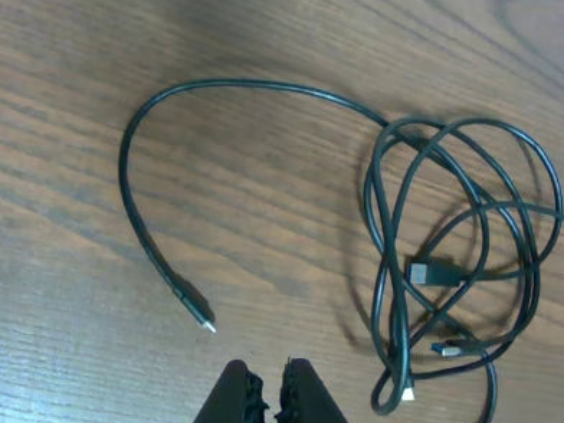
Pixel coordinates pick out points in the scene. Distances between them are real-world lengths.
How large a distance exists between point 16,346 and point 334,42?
10.02 inches

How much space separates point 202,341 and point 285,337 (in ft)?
0.16

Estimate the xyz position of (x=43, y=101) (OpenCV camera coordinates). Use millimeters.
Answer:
(-124, -57, 240)

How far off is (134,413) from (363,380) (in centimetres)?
13.5

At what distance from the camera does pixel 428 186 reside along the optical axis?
31.9 centimetres

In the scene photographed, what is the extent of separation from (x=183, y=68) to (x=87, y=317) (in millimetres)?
147

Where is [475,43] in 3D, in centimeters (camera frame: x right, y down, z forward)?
(14.2, -12.3, 34.9)

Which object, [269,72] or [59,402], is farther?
[269,72]

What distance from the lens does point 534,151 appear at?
1.172ft

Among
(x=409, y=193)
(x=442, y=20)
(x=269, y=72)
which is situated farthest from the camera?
(x=442, y=20)

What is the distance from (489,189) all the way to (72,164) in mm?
276

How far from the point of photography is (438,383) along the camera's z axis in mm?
305

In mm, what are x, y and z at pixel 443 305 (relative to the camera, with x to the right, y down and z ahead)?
(106, 62, 307)

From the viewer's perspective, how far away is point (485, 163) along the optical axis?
33.9 cm

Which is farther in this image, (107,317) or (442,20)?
(442,20)

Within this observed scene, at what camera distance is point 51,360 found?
8.93 inches

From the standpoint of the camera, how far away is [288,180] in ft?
0.93

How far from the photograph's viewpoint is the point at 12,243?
0.745 ft

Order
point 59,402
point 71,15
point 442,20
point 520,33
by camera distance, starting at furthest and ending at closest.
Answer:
point 520,33 > point 442,20 > point 71,15 > point 59,402

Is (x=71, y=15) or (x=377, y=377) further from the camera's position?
(x=377, y=377)

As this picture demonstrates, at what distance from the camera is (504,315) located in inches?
12.98

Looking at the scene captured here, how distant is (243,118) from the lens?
278mm

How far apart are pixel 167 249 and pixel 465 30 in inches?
10.48
